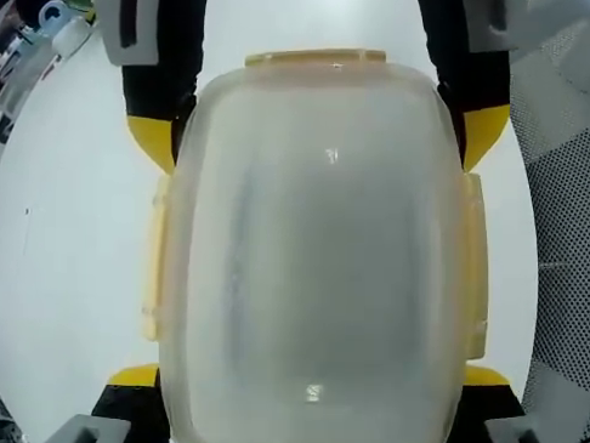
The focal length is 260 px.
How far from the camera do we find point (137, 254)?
170 millimetres

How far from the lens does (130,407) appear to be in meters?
0.049

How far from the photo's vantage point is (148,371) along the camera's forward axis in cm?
7.2

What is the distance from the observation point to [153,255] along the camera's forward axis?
8.1 centimetres

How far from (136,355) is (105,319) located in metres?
0.046

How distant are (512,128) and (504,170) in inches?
2.03

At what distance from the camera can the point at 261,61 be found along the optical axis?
0.099 m

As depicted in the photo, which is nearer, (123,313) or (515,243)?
(515,243)

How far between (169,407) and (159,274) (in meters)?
0.047

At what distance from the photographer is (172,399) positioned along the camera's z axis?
0.065m

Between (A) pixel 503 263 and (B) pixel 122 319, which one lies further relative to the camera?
(B) pixel 122 319

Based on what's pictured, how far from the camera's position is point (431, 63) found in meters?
0.174

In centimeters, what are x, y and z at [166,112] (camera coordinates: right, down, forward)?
(-4.6, -4.0, 7.9)

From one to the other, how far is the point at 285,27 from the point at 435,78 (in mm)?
154

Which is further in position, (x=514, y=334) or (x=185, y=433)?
(x=514, y=334)

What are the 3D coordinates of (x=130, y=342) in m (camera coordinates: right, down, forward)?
(-0.131, 0.089, 0.154)

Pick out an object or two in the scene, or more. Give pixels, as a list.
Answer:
- clear plastic food container [316,272]
- white table [58,257]

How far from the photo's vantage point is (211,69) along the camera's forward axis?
207 mm
